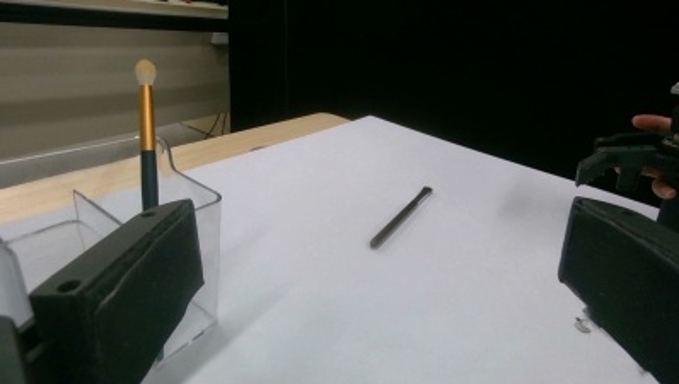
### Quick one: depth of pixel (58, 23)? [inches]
Depth: 32.7in.

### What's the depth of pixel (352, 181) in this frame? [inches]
Approximately 16.9in.

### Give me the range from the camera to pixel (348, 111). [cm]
Somewhere near 149.2cm.

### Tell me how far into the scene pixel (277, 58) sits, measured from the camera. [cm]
Around 142.9cm.

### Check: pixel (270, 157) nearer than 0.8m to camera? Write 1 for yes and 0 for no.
1

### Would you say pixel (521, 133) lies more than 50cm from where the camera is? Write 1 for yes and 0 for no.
1

